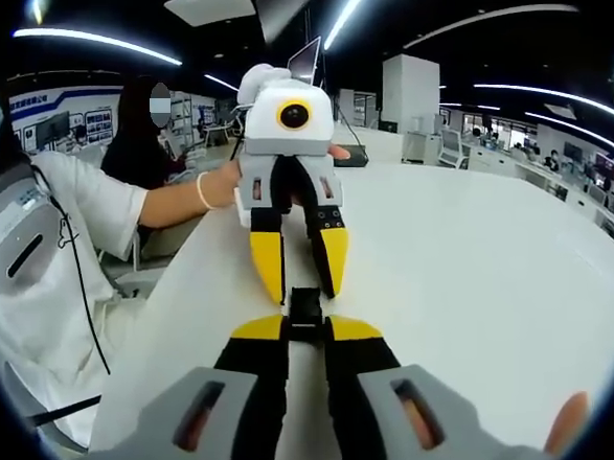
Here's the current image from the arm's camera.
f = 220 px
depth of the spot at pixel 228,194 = 11 inches
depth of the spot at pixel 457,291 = 5 inches
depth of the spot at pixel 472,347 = 4 inches
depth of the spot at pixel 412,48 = 119 inches
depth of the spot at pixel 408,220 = 10 inches
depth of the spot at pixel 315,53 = 23 inches
